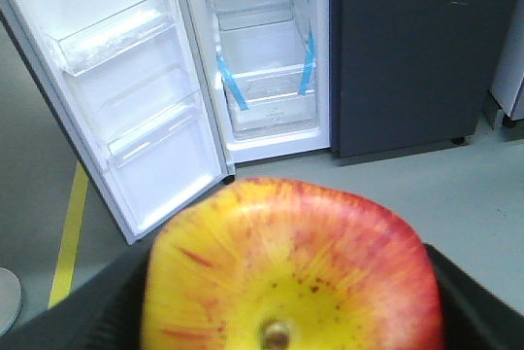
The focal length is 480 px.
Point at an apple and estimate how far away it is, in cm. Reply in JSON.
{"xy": [292, 293], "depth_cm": 9.3}
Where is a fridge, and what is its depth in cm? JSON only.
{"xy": [174, 54], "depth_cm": 116.3}
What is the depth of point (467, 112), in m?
1.54
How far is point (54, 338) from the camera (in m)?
0.07
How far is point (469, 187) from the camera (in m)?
1.52
